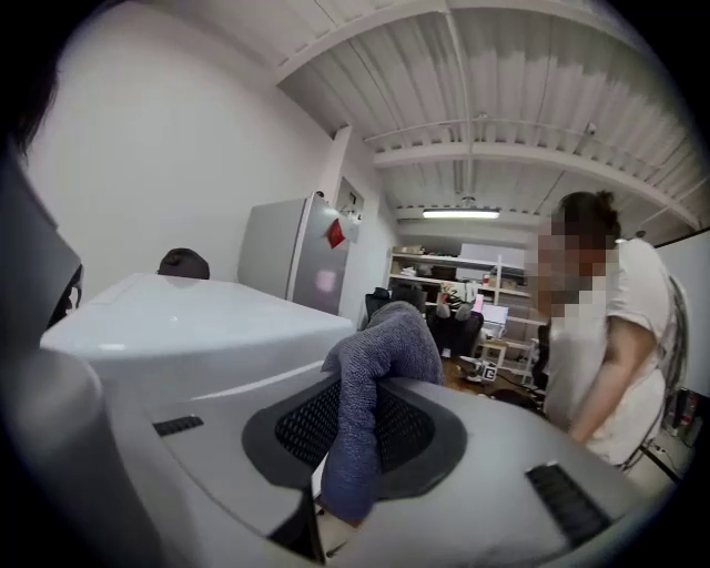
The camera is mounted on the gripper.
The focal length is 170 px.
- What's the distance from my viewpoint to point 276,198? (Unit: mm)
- Looking through the camera, point 276,198 is about 1207 mm away.
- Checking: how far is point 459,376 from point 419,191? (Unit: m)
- As the crow flies, point 459,376 to point 419,191 is 2.92 m.
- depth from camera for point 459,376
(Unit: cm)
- From where the picture was taken, point 459,376 is about 67 cm away.
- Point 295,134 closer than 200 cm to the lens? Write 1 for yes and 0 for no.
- 1
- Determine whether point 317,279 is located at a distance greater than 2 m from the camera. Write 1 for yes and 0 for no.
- 0
